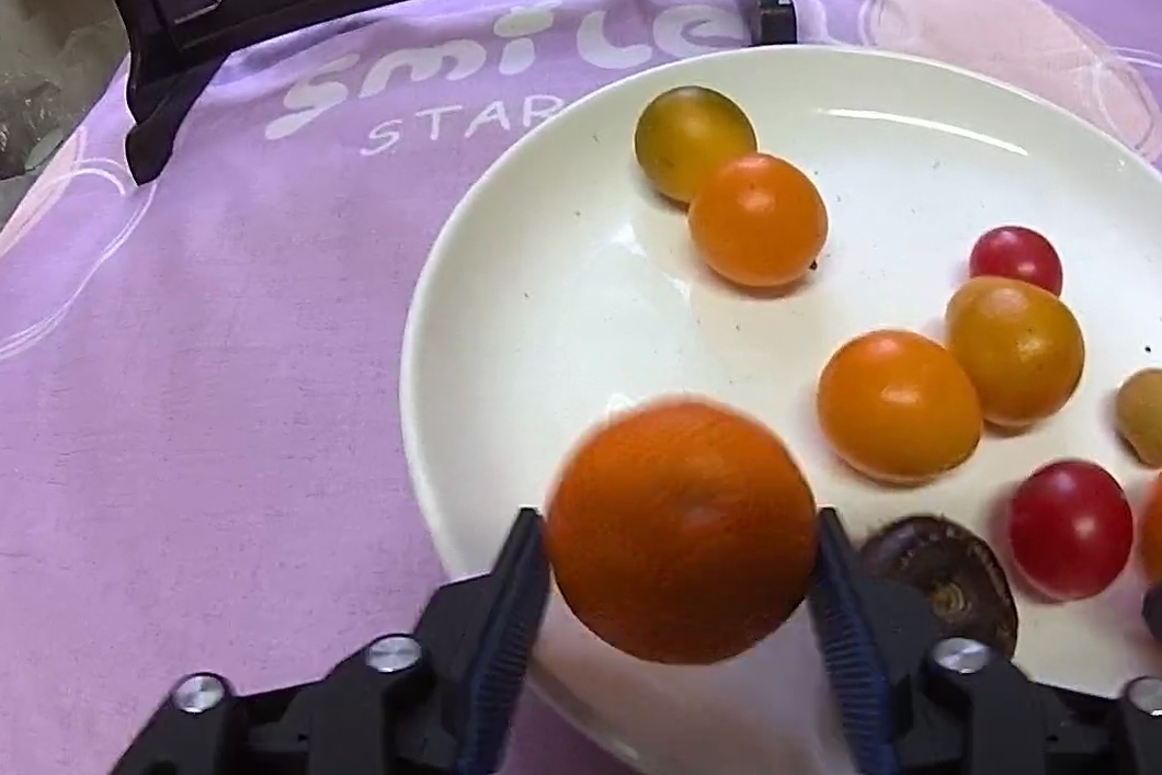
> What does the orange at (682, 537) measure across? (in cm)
Roughly 4.0 cm.
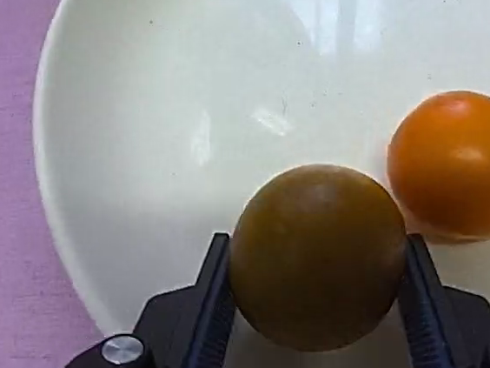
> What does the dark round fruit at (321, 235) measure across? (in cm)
Roughly 3.4 cm.
